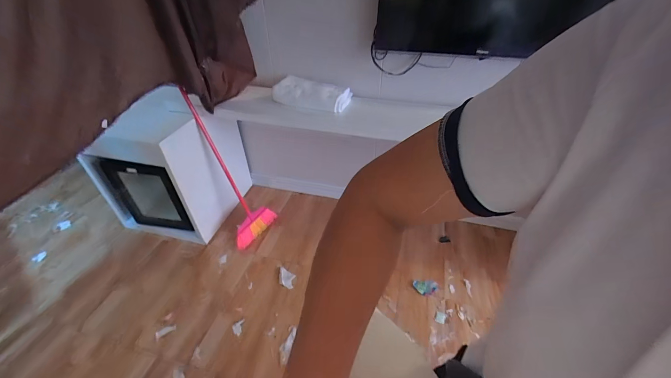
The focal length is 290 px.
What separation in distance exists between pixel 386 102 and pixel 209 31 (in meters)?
0.89

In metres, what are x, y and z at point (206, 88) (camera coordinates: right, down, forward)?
(-0.597, -0.466, 1.357)

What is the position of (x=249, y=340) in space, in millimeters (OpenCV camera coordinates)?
(-388, 678, 1315)

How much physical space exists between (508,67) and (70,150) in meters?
1.90

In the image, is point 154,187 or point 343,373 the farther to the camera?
point 154,187

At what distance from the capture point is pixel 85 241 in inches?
68.88

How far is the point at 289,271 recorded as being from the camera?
157.1 cm

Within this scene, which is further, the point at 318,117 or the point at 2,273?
the point at 2,273

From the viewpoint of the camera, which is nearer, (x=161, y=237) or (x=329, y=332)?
(x=329, y=332)

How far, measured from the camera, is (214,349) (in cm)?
128.3

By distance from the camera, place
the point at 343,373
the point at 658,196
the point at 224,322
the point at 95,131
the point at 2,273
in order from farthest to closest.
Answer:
the point at 2,273 > the point at 224,322 > the point at 95,131 > the point at 343,373 > the point at 658,196

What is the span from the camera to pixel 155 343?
1.28 metres

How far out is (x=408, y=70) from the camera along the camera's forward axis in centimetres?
137.6

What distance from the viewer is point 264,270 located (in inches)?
63.02

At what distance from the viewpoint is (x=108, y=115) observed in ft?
3.90

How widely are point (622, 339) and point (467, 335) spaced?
4.521 feet

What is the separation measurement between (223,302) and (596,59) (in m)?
1.61

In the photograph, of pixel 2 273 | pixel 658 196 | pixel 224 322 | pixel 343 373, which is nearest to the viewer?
pixel 658 196

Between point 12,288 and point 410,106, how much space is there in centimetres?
221.3

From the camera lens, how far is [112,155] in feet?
4.60

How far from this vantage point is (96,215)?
1.93 m

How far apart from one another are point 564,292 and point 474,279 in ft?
4.96

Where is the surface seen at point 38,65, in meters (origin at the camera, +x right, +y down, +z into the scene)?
(-0.961, -0.399, 0.945)
